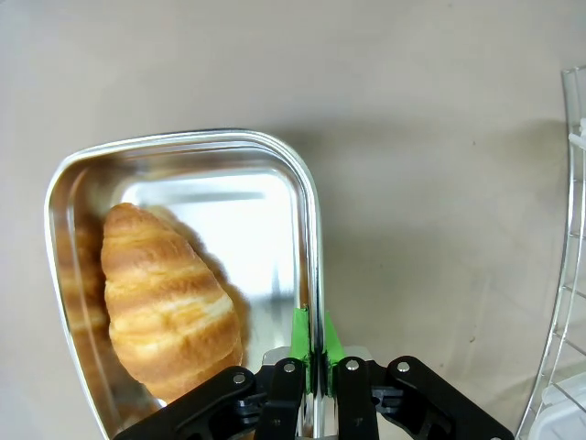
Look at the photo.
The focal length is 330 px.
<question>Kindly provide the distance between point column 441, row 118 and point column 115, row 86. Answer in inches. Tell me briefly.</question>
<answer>The distance is about 7.5 inches.</answer>
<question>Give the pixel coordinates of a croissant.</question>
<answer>column 165, row 298</answer>
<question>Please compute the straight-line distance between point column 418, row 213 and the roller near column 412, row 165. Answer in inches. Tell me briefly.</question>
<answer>I can't tell, because I don't see any roller.</answer>
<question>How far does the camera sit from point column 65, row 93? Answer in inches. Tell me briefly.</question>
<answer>That's 6.7 inches.</answer>
